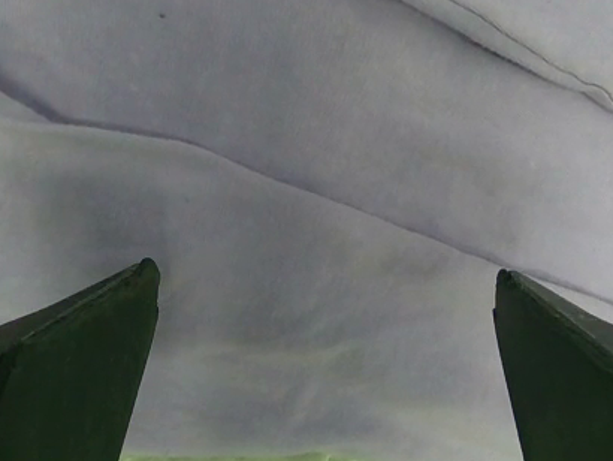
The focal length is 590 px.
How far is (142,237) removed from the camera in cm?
16.9

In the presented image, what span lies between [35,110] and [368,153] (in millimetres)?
91

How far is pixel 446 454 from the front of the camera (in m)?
0.23

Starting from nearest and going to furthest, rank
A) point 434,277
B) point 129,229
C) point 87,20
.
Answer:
1. point 87,20
2. point 129,229
3. point 434,277

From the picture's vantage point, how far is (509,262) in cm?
20.5

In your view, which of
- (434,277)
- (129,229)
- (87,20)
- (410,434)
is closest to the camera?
(87,20)

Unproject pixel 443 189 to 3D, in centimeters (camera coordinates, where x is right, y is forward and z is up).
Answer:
(4.5, 18.8, 1.3)

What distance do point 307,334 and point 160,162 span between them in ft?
0.24

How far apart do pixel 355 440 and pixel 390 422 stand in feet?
0.05

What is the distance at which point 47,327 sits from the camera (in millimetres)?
104

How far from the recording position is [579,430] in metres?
0.09

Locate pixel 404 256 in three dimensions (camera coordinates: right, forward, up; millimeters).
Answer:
(33, 193, -9)

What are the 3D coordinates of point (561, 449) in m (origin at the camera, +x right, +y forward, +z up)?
(0.045, 0.101, -0.039)

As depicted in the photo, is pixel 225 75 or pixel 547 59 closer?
pixel 225 75

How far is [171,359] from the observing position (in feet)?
0.61

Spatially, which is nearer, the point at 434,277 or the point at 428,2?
the point at 428,2

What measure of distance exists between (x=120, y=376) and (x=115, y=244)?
0.05 metres

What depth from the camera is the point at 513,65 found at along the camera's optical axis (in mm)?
179

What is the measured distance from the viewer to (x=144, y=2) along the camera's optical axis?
0.484 feet

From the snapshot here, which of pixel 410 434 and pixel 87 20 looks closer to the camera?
pixel 87 20

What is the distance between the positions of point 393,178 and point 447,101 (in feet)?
0.10

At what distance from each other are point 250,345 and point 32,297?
0.07 meters

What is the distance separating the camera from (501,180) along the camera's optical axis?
0.631ft
